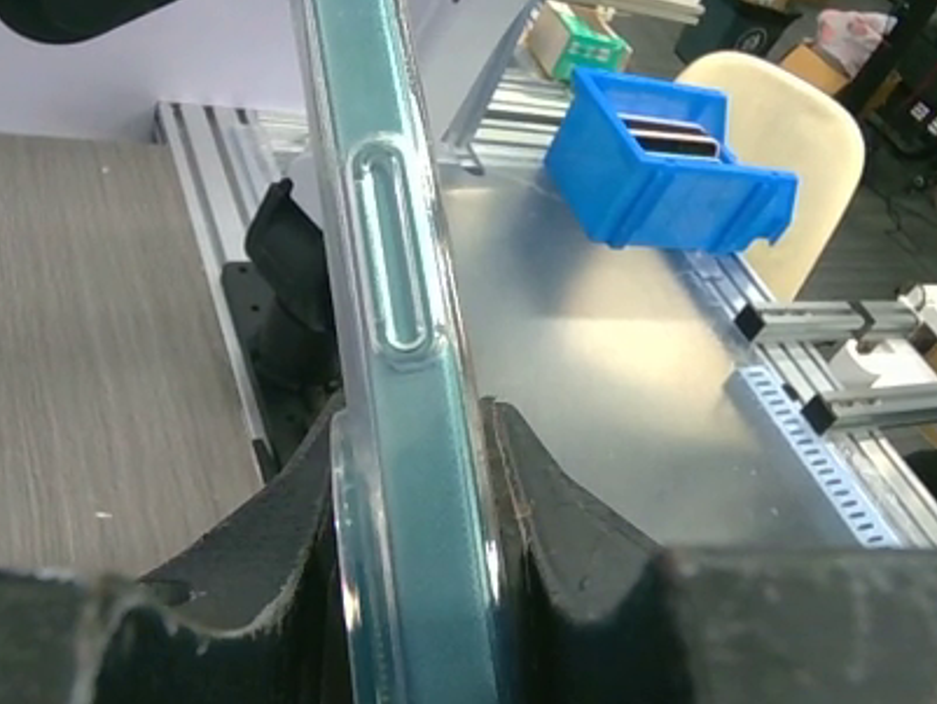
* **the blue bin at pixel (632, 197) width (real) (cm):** 24.9
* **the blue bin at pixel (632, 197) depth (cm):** 85.4
